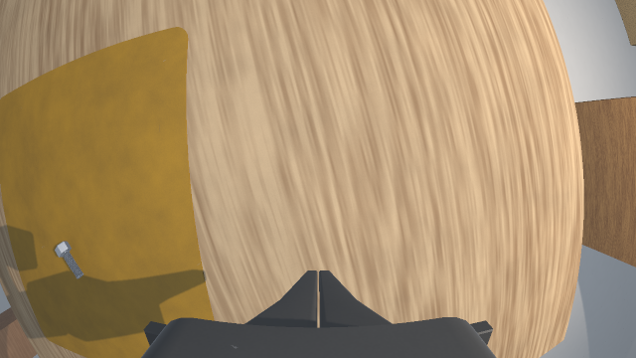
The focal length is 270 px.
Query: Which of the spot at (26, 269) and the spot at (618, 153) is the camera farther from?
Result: The spot at (618, 153).
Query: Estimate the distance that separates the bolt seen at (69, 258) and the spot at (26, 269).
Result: 13.9 cm.
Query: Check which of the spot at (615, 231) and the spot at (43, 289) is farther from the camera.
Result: The spot at (615, 231).
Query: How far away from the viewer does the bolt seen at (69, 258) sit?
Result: 17.9 cm.
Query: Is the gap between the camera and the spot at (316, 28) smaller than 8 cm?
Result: No.
